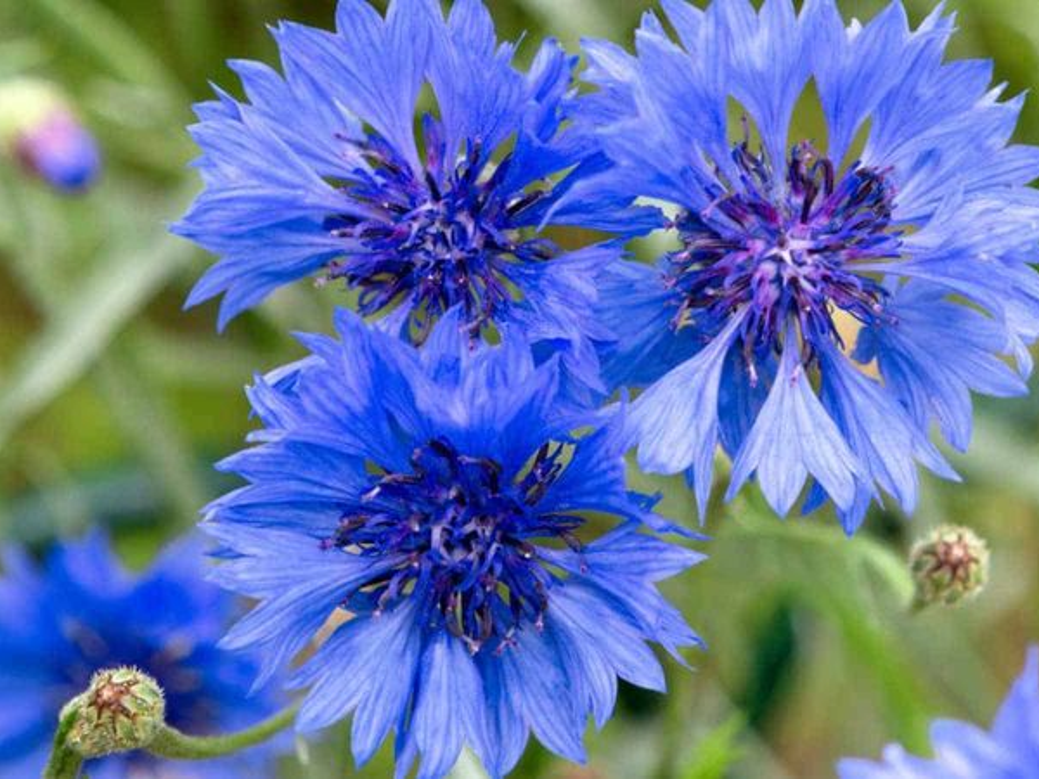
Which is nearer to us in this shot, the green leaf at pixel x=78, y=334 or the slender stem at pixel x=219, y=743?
slender stem
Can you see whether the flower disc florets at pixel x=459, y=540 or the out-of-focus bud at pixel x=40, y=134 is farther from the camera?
out-of-focus bud
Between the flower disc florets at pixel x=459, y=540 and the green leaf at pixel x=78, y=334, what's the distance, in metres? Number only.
0.098
